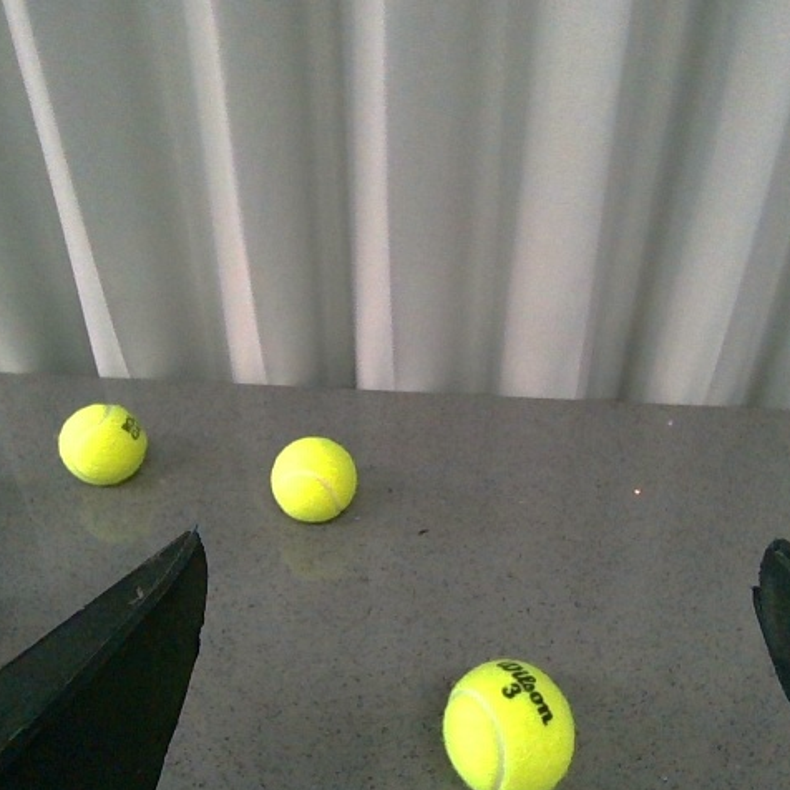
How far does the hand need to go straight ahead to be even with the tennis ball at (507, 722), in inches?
4.9 in in the pointing direction.
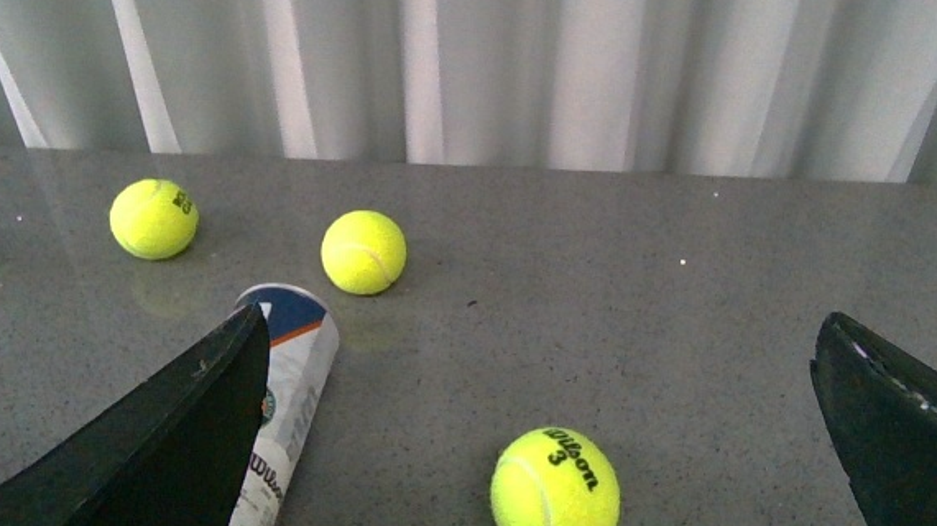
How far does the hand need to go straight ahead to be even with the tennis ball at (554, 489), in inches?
5.0 in in the pointing direction.
